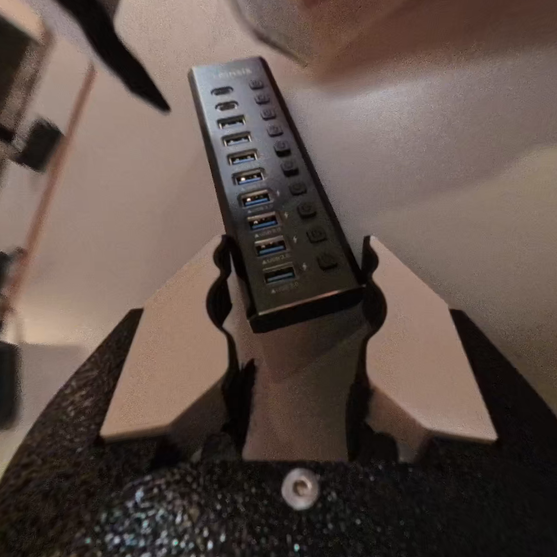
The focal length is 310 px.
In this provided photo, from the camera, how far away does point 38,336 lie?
0.31 metres

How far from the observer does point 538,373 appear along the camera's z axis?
106mm

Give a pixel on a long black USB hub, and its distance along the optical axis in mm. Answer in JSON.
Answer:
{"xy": [267, 179], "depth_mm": 152}

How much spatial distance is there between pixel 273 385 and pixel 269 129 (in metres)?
0.13

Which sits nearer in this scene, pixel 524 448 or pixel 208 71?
pixel 524 448

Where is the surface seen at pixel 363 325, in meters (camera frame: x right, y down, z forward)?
(0.041, 0.021, 0.144)

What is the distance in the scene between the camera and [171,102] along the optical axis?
0.903 ft

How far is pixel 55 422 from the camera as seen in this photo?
66mm

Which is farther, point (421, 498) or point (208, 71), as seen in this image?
point (208, 71)

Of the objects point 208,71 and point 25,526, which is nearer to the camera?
point 25,526

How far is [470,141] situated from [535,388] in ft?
0.34

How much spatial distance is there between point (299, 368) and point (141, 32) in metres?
0.39

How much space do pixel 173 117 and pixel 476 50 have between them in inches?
8.82

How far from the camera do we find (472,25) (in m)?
0.14

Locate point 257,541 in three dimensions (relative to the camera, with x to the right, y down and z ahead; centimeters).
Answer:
(-0.2, 3.7, 4.5)

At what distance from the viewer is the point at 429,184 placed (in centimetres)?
14.0

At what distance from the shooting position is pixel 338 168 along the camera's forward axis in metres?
0.17

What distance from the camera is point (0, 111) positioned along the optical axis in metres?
3.02

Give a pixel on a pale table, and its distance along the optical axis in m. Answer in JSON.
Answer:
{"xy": [490, 220], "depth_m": 0.124}
